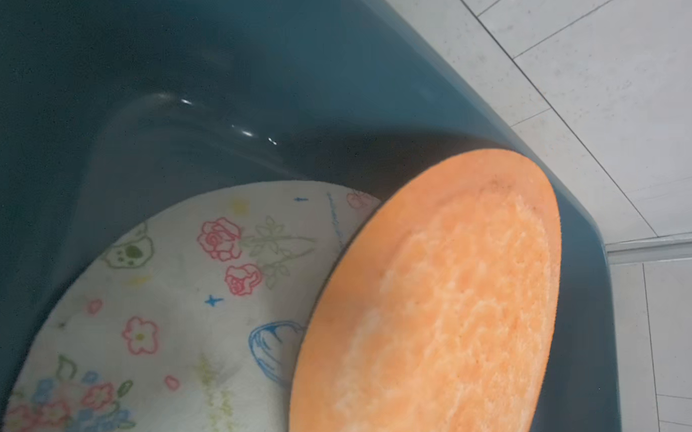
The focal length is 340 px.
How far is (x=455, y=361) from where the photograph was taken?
0.14m

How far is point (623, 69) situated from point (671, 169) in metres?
0.17

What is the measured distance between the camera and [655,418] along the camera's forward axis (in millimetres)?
447

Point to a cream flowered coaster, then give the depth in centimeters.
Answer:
[148, 338], 11.5 centimeters

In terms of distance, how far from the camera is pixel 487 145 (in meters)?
0.16

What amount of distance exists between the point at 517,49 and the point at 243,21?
0.14m

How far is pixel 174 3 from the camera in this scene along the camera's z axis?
0.11m

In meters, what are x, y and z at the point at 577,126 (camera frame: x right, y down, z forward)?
(0.166, -0.060, 0.232)

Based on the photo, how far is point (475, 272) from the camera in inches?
5.74

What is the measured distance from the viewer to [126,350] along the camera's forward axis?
112 mm

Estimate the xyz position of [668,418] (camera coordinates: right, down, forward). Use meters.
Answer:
(0.498, 0.291, 0.435)

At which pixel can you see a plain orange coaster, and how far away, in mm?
(425,354), 131 mm

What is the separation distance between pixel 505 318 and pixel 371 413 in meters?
0.09

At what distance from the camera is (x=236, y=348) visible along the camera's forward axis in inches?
4.98

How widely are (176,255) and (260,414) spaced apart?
0.203ft

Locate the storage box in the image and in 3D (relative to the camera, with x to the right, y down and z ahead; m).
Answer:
(225, 51), at (-0.038, -0.049, 0.122)

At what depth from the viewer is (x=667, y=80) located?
18.8 centimetres

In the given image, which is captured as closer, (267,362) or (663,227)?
(267,362)

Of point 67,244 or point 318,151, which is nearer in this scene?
point 67,244

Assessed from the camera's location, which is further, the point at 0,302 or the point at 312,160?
the point at 312,160
